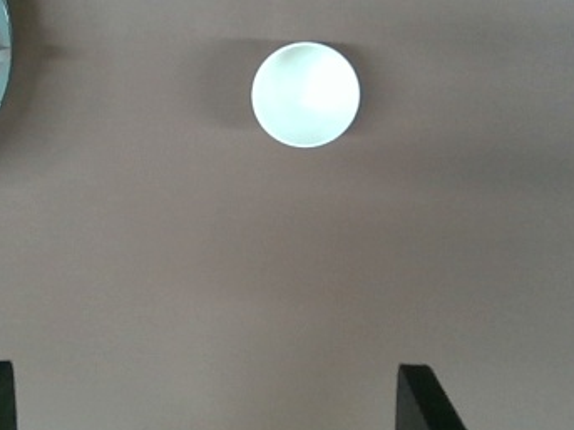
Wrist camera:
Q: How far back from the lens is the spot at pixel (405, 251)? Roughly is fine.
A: 60 centimeters.
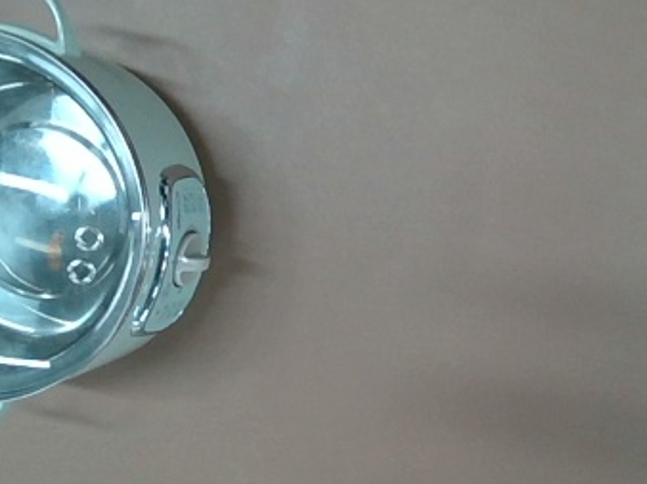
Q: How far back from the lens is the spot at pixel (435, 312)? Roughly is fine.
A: 60 centimeters.
